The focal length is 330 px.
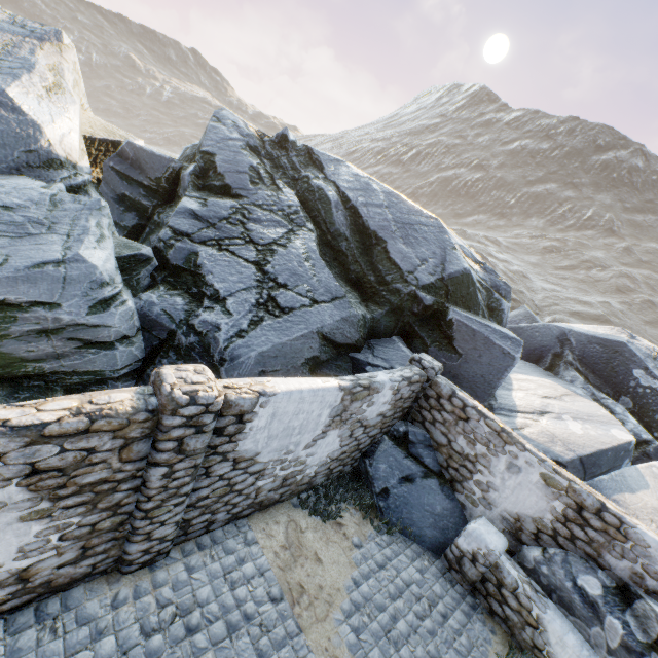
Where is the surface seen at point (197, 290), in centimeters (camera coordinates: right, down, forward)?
(-340, -100, 853)

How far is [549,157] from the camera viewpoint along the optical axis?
71.8 meters

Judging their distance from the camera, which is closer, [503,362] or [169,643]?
[169,643]

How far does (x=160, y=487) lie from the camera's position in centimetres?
423

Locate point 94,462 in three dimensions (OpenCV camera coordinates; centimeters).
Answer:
(-255, 144, 357)

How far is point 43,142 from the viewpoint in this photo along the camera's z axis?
9.07 meters

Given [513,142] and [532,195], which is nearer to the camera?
[532,195]

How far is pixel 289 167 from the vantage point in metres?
12.8

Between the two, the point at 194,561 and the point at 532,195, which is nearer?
the point at 194,561

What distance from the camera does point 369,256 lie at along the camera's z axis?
444 inches

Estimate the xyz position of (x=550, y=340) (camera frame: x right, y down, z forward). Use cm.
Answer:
(979, 52, 1453)

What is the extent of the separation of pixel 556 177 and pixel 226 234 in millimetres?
83441

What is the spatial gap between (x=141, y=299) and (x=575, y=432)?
12.1 metres

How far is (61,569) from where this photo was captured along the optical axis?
4.12 metres

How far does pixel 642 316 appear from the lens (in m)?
38.6

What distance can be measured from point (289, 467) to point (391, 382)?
2.68m

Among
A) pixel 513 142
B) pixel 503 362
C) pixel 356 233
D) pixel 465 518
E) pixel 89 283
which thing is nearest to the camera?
pixel 89 283

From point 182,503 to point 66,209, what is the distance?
23.8ft

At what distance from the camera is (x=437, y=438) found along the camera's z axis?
799 cm

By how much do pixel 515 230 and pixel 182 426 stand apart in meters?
70.6

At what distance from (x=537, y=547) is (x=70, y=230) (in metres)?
11.7

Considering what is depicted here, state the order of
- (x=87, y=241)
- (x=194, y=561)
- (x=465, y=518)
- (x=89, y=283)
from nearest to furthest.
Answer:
(x=194, y=561) < (x=89, y=283) < (x=87, y=241) < (x=465, y=518)

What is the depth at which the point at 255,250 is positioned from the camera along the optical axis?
30.2 ft
